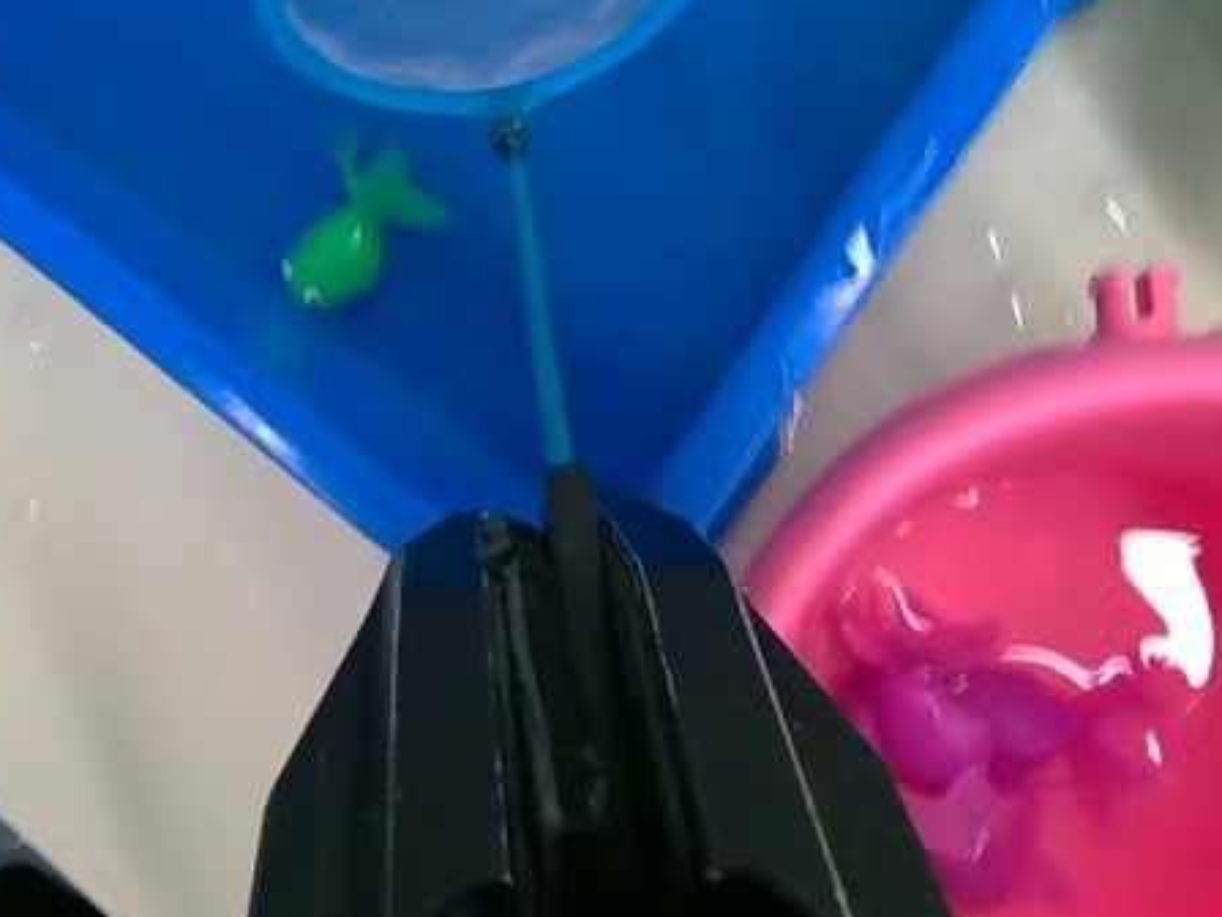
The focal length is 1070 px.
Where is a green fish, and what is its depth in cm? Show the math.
Location: (334, 263)
Endpoints: (283, 278), (405, 169)
Span in pixels = √((405 - 283)² + (278 - 169)²) = 164 px
Real span ≈ 3.3 cm
Depth = focal length × real span / span in pixels = 1070 × 3.3 / 164 = 21.5 cm
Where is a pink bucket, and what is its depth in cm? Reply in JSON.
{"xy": [1133, 498], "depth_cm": 18.2}
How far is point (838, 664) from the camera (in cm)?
19.0
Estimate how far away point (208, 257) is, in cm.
22.7
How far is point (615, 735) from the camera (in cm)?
6.8
